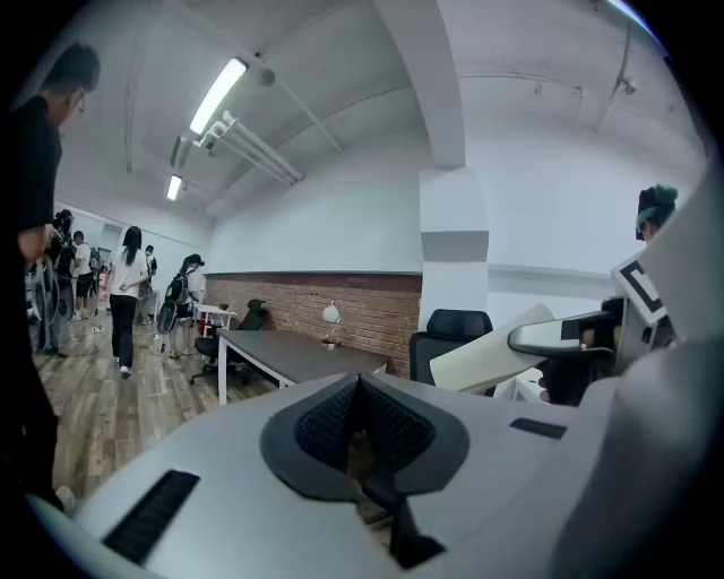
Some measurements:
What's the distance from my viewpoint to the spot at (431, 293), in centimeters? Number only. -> 107.0
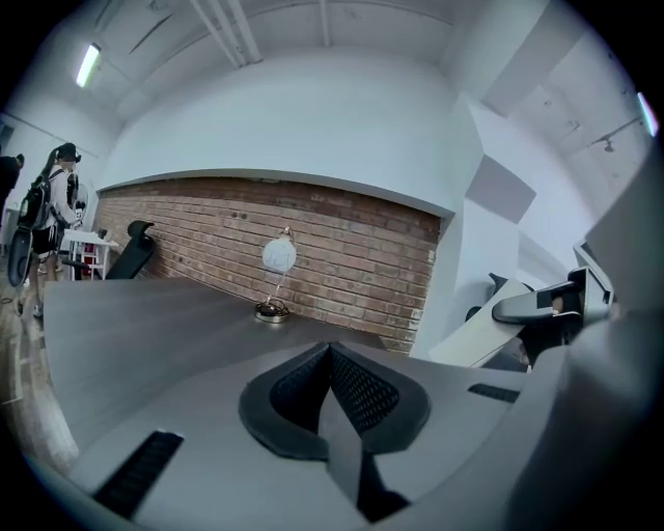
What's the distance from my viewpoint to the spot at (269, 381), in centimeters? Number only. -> 6.0
